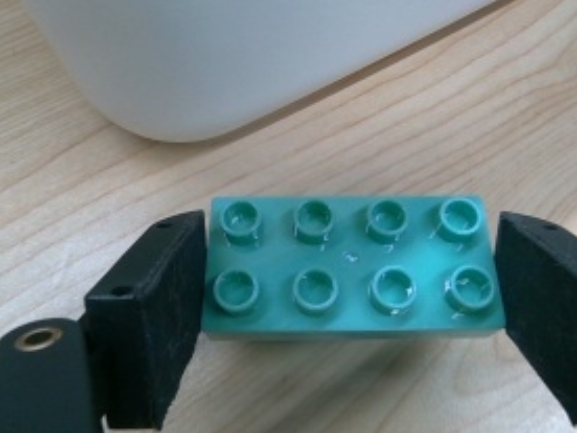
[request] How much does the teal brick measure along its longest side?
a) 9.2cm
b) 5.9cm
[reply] b)
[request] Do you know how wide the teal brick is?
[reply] 2.9cm
